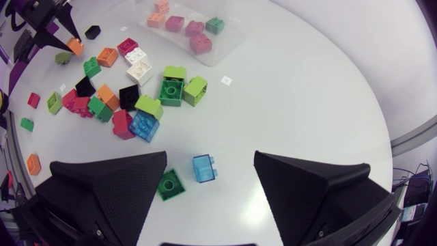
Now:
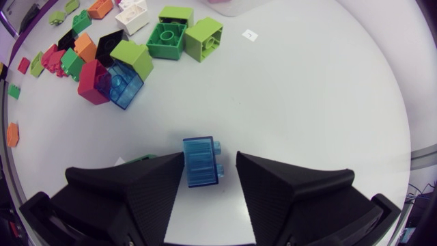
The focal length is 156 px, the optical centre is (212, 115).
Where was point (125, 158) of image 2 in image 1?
hidden
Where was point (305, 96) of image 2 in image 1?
[268, 119]
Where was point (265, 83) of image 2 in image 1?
[239, 115]
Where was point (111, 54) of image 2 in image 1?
[135, 106]
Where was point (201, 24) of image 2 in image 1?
[194, 82]
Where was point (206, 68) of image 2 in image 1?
[201, 110]
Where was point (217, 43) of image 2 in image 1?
[204, 91]
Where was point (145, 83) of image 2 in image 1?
[160, 124]
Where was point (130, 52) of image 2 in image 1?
[151, 106]
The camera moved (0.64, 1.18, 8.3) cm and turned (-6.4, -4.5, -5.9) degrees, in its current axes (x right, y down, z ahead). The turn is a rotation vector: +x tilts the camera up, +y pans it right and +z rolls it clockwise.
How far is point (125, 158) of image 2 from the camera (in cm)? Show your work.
In image 1: hidden, so can't triangulate
Estimated depth ≈ 11.7 cm
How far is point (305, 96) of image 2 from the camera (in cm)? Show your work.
In image 1: (268, 119)
Lens distortion: too large to triangulate
Estimated depth ≈ 14.8 cm
